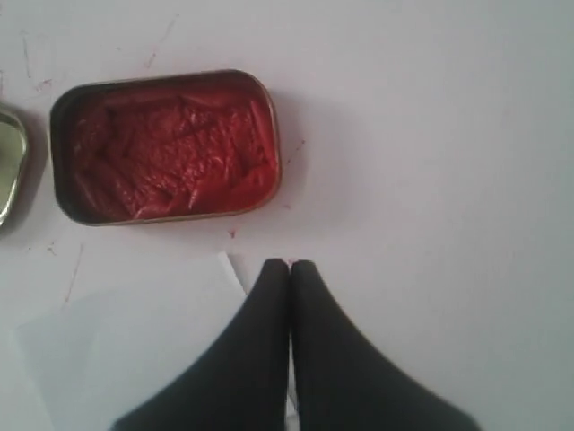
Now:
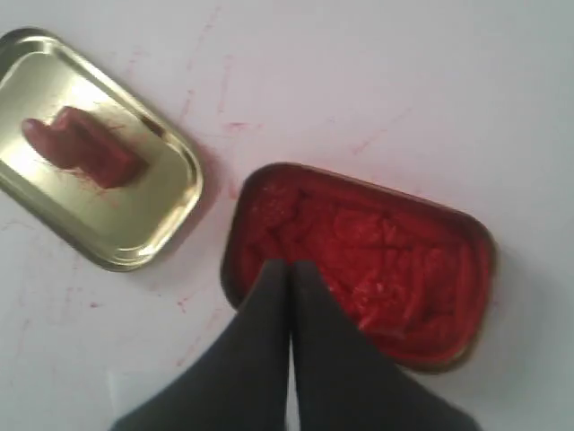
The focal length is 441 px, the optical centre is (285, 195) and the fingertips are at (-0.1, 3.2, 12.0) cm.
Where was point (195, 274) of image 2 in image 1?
[54, 218]
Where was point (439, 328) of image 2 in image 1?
[257, 176]
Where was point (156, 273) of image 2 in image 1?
[21, 231]
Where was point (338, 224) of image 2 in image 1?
[151, 127]
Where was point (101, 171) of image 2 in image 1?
out of view
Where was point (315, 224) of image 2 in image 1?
[133, 135]
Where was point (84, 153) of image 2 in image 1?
out of view
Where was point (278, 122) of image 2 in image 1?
[79, 67]
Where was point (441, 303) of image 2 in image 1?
[254, 157]
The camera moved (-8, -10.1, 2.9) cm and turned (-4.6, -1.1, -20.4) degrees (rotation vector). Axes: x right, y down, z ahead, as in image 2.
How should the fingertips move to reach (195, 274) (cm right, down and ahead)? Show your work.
Match in image 1: (54, 218)
Lens distortion: small
Corrected for the turn = (54, 218) rotated by (4.6, 1.1, 20.4) degrees = (76, 103)
Shift in y = 103 − 274 = -171 px
Pixels from centre = 103 − 195 = -92 px
Depth = (focal length × move down − pixels from centre × move ahead) / shift = (441 × (-10.1) − (-92) × 2.9) / (-171) = (-4454.1 − (-266.8)) / (-171) = -4187.3 / (-171) = 24.5 cm
Right of the camera = (x − centre x) × depth / focal length = (195 − 285) × 24.5 / 441 = -5.0 cm
Down from the camera = (y − centre y) × depth / focal length = (274 − 195) × 24.5 / 441 = 4.4 cm
From the fingertips = (right, down, depth) − fingertips = (-5.0, 4.4, 24.5) − (-0.1, 3.2, 12.0) = (-4.9, 1.2, 12.5) cm
Would closing now pinch that exact spot? no
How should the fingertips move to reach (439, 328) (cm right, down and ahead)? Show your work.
Match in image 1: (257, 176)
Lens distortion: small
Corrected for the turn = (257, 176) rotated by (4.6, 1.1, 20.4) degrees = (280, 134)
Shift in y = 134 − 328 = -194 px
Pixels from centre = 134 − 195 = -61 px
Depth = (focal length × move down − pixels from centre × move ahead) / shift = (441 × (-10.1) − (-61) × 2.9) / (-194) = (-4454.1 − (-176.9)) / (-194) = -4277.2 / (-194) = 22.0 cm
Right of the camera ≈ 7.6 cm
Down from the camera ≈ 6.5 cm
From the fingertips = (right, down, depth) − fingertips = (7.6, 6.5, 22.0) − (-0.1, 3.2, 12.0) = (7.7, 3.3, 10.0) cm
Would closing now pinch that exact spot? no
